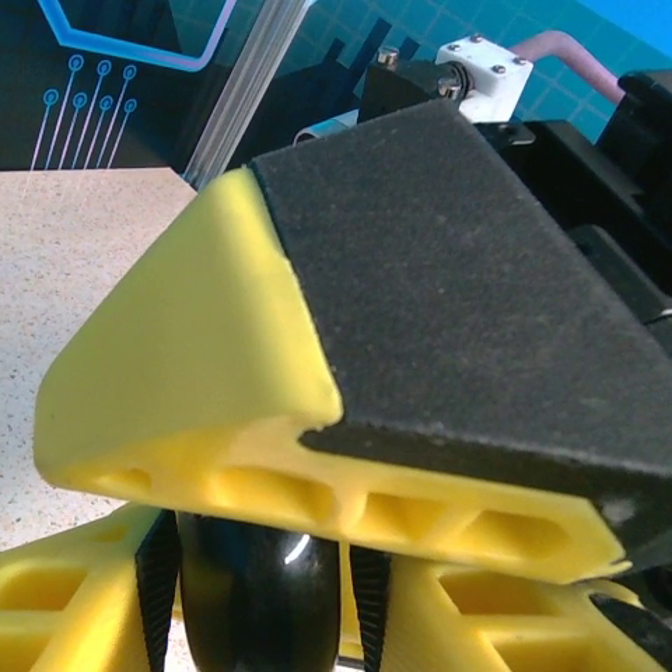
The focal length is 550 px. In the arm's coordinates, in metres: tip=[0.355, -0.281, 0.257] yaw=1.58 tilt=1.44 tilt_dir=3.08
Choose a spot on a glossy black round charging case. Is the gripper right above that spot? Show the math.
Glossy black round charging case: at (258, 595)
Spot straight below the gripper: (264, 535)
Gap right in the picture ≈ -0.006 m
Gap up in the picture ≈ -0.018 m
Picture right, in the arm's axes = (cos(yaw), sin(yaw)) = (cos(1.58), sin(1.58)) = (-0.009, 1.000)
Picture up, in the arm's axes = (-sin(yaw), cos(yaw)) = (-1.000, -0.009)
Move = gap right * picture right + gap up * picture up = -0.006 * (-0.009, 1.000) + (-0.018) * (-1.000, -0.009) = (0.018, -0.006) m
Goal = tip + move = (0.355, -0.281) + (0.018, -0.006) = (0.373, -0.287) m
Length of the move = sqrt(0.018^2 + (-0.006)^2) = 0.019 m
Lined up (within 0.02 m)? 0.019 < 0.02, so yes
